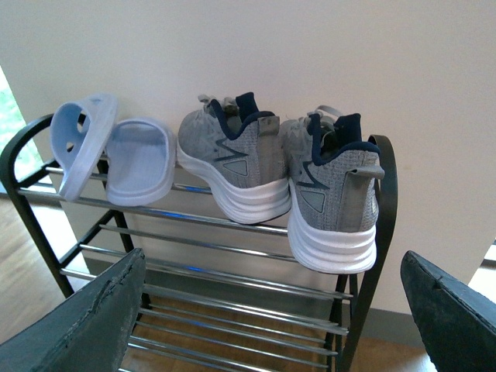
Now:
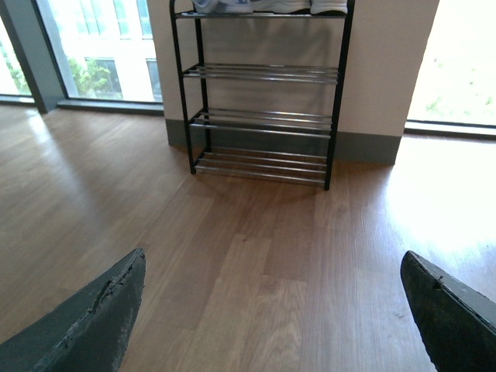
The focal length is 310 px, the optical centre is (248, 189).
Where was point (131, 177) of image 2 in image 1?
hidden
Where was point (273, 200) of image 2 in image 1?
hidden
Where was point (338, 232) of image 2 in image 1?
hidden
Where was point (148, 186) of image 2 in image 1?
hidden
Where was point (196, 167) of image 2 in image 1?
hidden
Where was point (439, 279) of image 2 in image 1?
on the gripper
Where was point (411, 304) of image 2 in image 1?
on the gripper
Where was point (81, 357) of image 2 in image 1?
on the gripper
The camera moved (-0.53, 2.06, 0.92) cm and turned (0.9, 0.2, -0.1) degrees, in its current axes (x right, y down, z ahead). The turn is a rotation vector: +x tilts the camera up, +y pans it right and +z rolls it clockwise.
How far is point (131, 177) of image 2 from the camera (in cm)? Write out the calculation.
Match in image 1: hidden, so can't triangulate
Depth ≈ 119.2 cm
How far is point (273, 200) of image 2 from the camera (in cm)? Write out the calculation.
Match in image 1: hidden, so can't triangulate
Depth ≈ 104.0 cm
